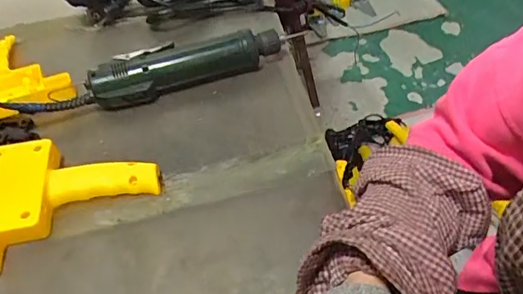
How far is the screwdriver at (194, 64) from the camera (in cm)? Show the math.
Edges: (87, 88), (302, 36)
True size parallel to the image plane ≈ 25.1 cm
Apparent size = √((302 - 87)² + (88 - 36)²) = 221 px
Focal length ≈ 440 px
Distance = focal length · true size / apparent size = 440 · 25.1 / 221 = 50.0 cm
